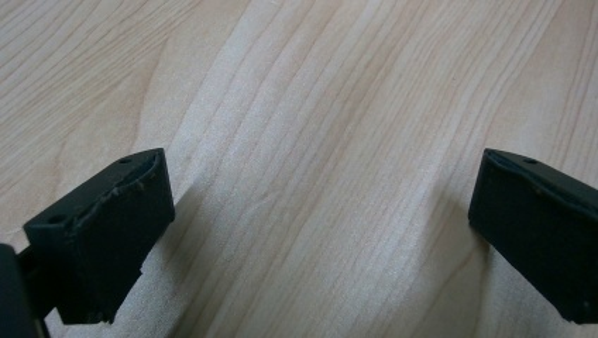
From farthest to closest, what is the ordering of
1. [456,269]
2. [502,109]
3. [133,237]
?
[502,109]
[456,269]
[133,237]

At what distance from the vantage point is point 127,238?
0.215 feet

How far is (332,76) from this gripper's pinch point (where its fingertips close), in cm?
3.7

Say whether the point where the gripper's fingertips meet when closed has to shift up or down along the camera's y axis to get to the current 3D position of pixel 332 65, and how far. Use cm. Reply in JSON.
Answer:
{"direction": "up", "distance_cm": 4.2}

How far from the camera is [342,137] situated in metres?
0.11

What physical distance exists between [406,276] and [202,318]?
5.9 cm

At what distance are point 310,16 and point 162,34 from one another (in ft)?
0.20

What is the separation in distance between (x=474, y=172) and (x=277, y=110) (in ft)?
0.23

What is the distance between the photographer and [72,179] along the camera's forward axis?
3.90 inches

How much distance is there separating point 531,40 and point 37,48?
19.9 cm

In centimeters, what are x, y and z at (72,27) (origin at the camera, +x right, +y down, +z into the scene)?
(-9.3, -5.8, 12.4)

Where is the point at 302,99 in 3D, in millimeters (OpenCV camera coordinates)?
(1, -26, 112)

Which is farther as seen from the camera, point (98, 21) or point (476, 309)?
point (98, 21)

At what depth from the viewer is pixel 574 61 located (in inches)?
4.74

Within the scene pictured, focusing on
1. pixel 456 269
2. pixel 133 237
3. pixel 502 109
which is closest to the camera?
pixel 133 237

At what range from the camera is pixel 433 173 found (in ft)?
0.33

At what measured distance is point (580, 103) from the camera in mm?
113

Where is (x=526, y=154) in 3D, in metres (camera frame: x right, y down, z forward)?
(0.078, -0.005, 0.105)

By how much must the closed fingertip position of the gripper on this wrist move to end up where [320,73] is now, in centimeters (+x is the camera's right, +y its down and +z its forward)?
(-0.2, -3.8, 0.5)

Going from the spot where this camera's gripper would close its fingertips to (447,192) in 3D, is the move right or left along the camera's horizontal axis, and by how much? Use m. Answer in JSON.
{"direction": "right", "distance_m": 0.038}

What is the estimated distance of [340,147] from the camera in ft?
0.34

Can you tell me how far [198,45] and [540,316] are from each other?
0.476ft

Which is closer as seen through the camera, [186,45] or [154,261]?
[154,261]

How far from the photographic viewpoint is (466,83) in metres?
0.12

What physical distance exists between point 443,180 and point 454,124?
0.075ft

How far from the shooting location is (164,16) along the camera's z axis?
12.7 centimetres

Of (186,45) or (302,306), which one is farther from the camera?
(186,45)
